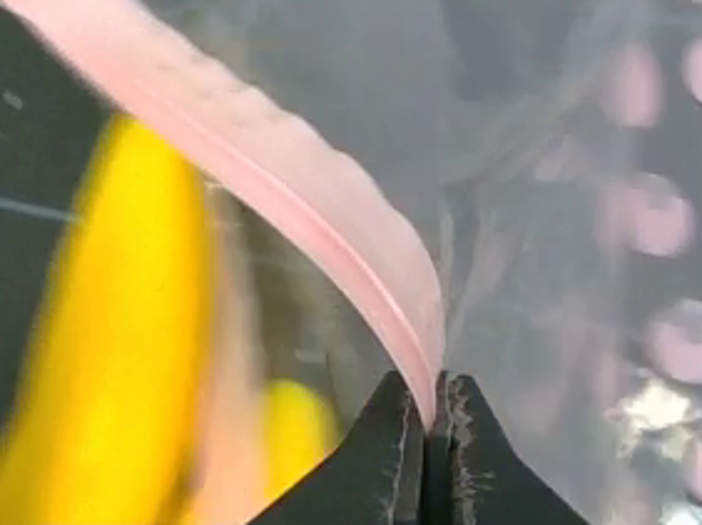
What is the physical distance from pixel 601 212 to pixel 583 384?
0.05 meters

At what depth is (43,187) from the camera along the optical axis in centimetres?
32.5

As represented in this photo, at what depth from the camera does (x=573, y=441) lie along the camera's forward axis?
0.27m

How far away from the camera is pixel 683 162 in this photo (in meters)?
0.29

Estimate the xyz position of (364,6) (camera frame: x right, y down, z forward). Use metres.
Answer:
(0.005, -0.084, 0.321)

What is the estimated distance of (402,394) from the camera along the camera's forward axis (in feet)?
0.45

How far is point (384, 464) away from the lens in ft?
0.35

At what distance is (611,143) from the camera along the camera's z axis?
29.6cm

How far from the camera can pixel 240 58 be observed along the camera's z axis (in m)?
0.32

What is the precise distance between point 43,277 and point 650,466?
0.20 metres

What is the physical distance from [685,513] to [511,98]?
0.445ft

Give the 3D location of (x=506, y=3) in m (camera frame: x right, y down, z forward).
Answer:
(0.051, -0.084, 0.314)

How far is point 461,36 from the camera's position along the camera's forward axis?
0.31m

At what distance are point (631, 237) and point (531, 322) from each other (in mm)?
41

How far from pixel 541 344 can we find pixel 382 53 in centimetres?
10.8

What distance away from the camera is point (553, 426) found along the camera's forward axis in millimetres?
273

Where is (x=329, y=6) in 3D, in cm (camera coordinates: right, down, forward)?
(-0.6, -8.4, 32.2)
